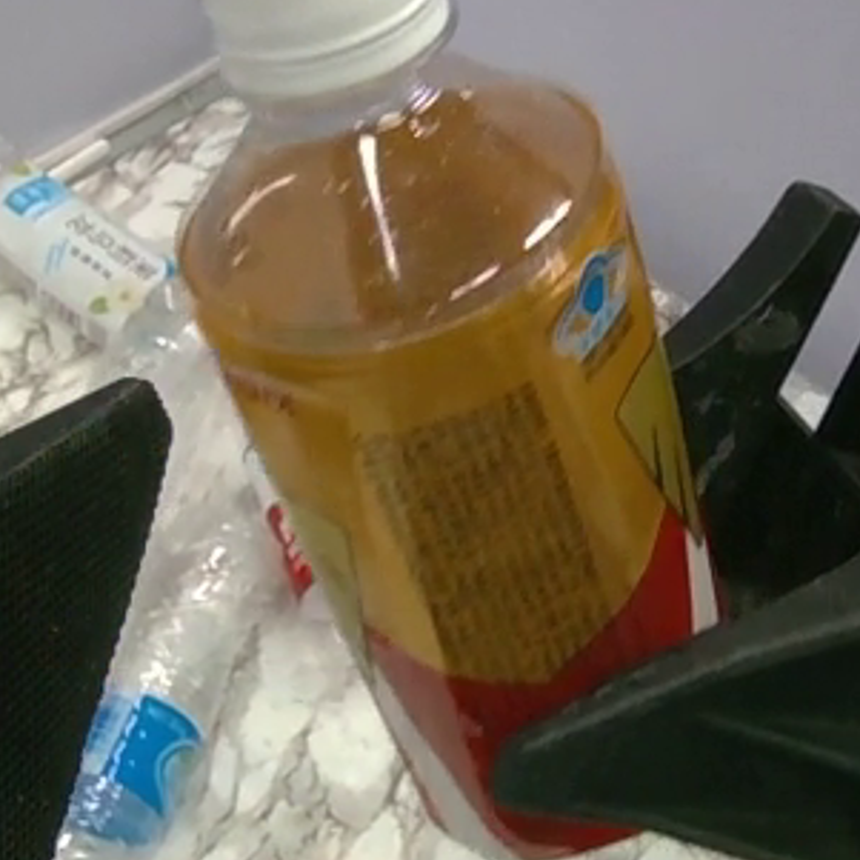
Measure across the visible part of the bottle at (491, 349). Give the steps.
Actual size ≈ 6.2 cm
Edge pixels: (244, 432), (651, 296)
Size in the image = √((651 - 244)² + (432 - 296)²) = 429 px
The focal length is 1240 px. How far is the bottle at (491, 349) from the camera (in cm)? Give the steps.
Distance = focal length × actual size / size in the image = 1240 × 6.2 / 429 = 17.9 cm
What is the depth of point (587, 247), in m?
0.169
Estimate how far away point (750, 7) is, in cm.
79.5
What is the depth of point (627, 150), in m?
0.901
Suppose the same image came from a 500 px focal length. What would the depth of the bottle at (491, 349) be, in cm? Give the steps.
Distance = focal length × actual size / size in the image = 500 × 6.2 / 429 = 7.2 cm
